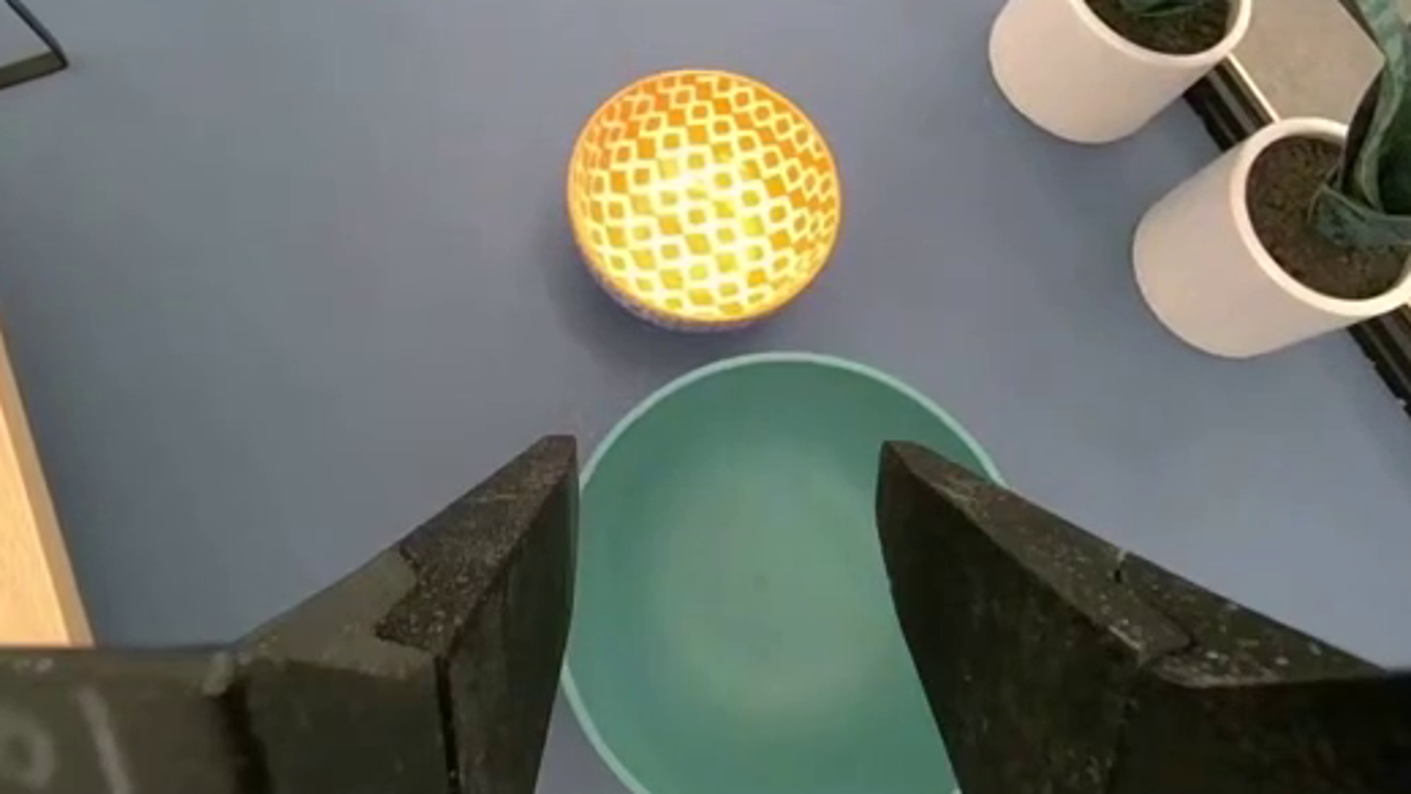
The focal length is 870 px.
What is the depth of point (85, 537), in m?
0.365
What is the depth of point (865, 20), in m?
0.493
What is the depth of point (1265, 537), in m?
0.414
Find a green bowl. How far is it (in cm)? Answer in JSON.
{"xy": [743, 692], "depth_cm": 31.6}
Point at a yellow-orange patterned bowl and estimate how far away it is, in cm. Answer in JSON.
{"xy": [702, 180], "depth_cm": 39.0}
